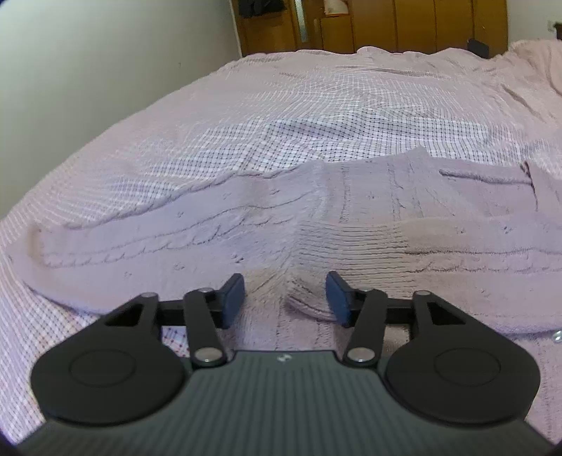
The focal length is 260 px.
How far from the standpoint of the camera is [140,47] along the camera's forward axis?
140.8 cm

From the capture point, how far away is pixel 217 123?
41.1 cm

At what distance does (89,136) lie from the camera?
1.230 metres

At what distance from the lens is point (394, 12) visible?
1.662 meters

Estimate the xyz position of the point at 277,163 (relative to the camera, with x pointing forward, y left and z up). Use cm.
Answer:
(28.5, 0.7, 6.3)

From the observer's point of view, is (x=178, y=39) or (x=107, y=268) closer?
(x=107, y=268)

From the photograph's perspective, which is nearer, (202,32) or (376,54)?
(376,54)

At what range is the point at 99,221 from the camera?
10.18 inches

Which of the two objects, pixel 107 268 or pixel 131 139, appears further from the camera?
pixel 131 139

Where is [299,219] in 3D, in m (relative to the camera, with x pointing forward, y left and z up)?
(0.207, -0.012, 0.001)

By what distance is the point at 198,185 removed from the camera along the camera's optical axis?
0.264 meters

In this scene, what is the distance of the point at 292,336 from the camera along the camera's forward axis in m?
0.133

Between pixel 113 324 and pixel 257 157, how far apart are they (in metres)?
0.254

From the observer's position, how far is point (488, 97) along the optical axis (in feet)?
1.495

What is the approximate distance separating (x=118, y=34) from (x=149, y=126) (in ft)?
5.027

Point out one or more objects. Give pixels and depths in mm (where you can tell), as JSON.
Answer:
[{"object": "checked bedspread", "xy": [316, 105], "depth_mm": 424}, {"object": "ribbed cuff", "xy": [309, 291], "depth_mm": 148}, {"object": "wooden wardrobe", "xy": [403, 25], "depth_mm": 1723}, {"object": "lilac cable-knit sweater", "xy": [351, 224]}]

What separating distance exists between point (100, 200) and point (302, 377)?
364mm

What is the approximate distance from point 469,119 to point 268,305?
442 mm
